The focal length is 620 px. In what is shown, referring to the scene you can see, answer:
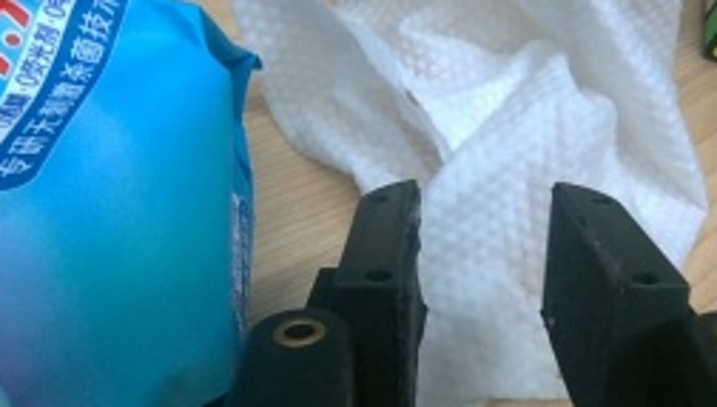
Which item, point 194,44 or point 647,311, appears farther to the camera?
point 194,44

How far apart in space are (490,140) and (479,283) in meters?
0.028

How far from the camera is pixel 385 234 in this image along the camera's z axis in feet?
0.282

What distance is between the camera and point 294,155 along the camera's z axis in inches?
6.39

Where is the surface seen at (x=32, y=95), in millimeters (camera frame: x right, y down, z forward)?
(-43, -14, 87)

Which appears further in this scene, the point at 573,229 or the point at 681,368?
the point at 573,229

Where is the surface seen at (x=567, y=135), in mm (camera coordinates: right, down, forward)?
(45, -15, 129)

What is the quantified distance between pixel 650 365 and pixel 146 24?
0.087 metres

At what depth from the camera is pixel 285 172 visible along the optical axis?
159mm

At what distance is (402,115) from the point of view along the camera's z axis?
0.136m

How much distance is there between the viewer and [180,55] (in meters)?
0.099

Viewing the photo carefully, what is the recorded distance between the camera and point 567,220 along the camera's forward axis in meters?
0.090

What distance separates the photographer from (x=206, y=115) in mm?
99

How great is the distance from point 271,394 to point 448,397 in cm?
7.3

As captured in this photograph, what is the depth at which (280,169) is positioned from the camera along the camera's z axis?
0.159 m

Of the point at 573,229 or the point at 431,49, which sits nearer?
the point at 573,229

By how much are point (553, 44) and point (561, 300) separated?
90 millimetres
